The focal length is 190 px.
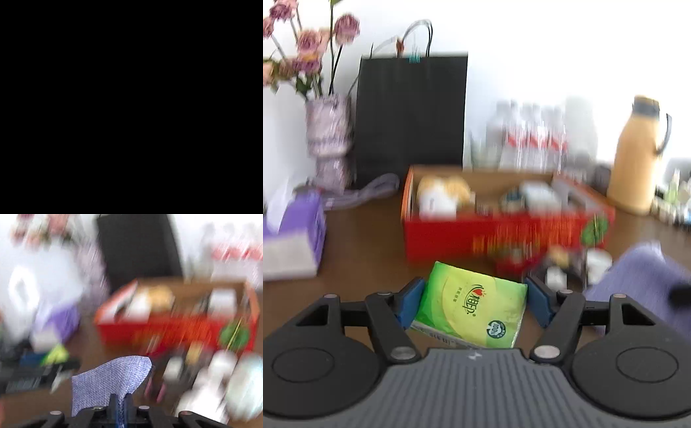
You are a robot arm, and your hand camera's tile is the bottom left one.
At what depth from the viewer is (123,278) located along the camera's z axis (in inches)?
26.92

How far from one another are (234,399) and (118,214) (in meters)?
0.609

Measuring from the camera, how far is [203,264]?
23.54 inches

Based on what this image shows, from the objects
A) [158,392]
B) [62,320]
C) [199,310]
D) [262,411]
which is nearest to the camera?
[262,411]

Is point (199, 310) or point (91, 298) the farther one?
point (91, 298)

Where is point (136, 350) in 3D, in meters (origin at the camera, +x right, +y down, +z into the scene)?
(0.010, 0.060, 0.399)

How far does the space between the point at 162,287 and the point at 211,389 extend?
0.365 meters

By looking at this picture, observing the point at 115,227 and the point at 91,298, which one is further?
the point at 91,298

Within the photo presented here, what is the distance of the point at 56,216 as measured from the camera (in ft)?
1.875

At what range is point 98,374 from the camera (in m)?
0.151

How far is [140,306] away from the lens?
0.498 meters

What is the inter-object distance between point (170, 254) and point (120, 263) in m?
0.181

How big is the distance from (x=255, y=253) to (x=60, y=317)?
0.596 metres

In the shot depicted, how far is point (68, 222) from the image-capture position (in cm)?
62.5

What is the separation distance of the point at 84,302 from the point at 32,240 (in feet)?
1.121

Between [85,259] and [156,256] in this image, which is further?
[85,259]

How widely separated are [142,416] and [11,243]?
1339mm

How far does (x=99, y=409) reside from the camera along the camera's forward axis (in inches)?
3.68

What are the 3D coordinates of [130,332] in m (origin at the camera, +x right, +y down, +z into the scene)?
(-0.002, 0.022, 0.386)

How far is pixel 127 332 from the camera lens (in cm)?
39.1

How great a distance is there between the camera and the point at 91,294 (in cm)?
80.7

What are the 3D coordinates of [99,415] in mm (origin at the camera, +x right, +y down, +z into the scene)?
(-16, 48, 91)

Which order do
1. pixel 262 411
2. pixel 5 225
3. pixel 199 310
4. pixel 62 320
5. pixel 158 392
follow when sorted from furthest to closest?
pixel 5 225 → pixel 62 320 → pixel 199 310 → pixel 158 392 → pixel 262 411
